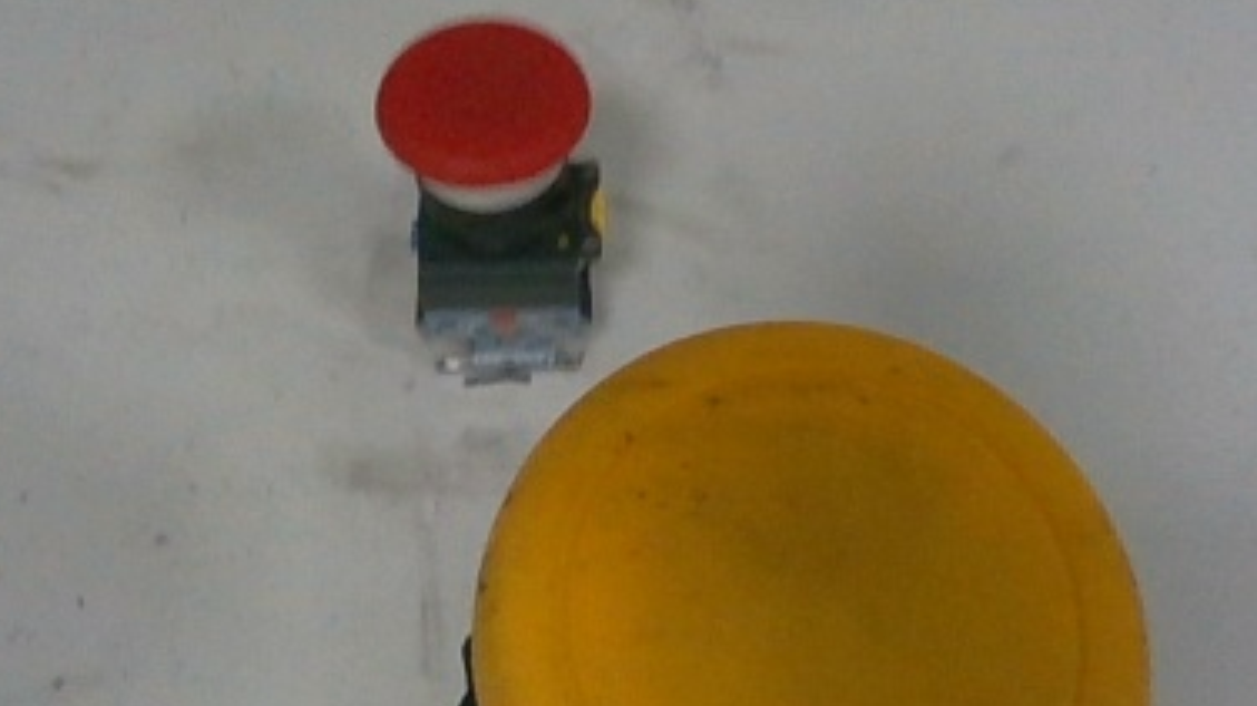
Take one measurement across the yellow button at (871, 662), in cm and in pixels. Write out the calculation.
Real size ≈ 3.5 cm
Edge pixels: (476, 662), (1145, 662)
Size in pixels = 1145 - 476 = 669 px
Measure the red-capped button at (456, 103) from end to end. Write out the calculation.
Real size ≈ 3.8 cm
Edge pixels: (376, 103), (590, 103)
Size in pixels = 590 - 376 = 214 px
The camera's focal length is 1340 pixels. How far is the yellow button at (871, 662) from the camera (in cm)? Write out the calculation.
Depth = focal length · real size / size in pixels = 1340 · 3.5 / 669 = 7.0 cm
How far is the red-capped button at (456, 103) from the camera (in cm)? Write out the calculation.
Depth = focal length · real size / size in pixels = 1340 · 3.8 / 214 = 23.8 cm
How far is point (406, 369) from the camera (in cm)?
29.5
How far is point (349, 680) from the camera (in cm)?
25.9
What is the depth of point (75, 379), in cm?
29.5
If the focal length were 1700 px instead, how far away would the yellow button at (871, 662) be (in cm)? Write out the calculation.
Depth = focal length · real size / size in pixels = 1700 · 3.5 / 669 = 8.9 cm
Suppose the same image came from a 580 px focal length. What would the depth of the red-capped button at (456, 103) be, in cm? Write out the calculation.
Depth = focal length · real size / size in pixels = 580 · 3.8 / 214 = 10.3 cm
